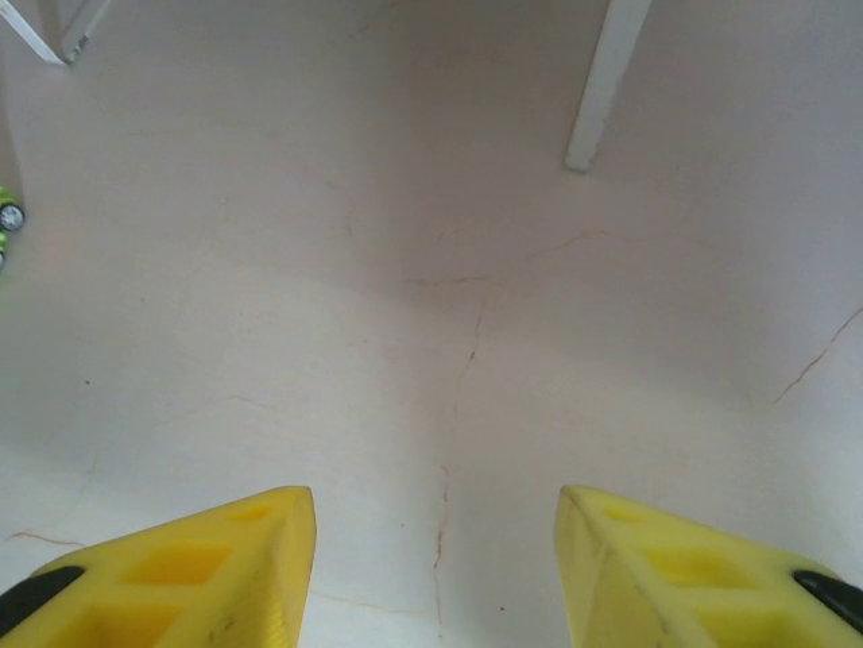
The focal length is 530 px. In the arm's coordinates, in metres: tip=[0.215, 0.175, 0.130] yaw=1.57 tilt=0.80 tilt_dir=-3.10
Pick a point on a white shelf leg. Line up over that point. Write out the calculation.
White shelf leg: at (615, 23)
Spot straight below the gripper: (450, 510)
Error right in the image ≈ 0.056 m
Error up in the image ≈ 0.147 m
Image right, in the arm's axes = (cos(yaw), sin(yaw)) = (cos(1.57), sin(1.57)) = (0.001, 1.000)
Image up, in the arm's axes = (-sin(yaw), cos(yaw)) = (-1.000, 0.001)
Move = error right * image right + error up * image up = 0.056 * (0.001, 1.000) + 0.147 * (-1.000, 0.001) = (-0.147, 0.056) m
Goal = tip + move = (0.215, 0.175) + (-0.147, 0.056) = (0.068, 0.231) m
Length of the move = sqrt((-0.147)^2 + 0.056^2) = 0.157 m
Lined up already (within 0.02 m)? 0.157 >= 0.02, so no
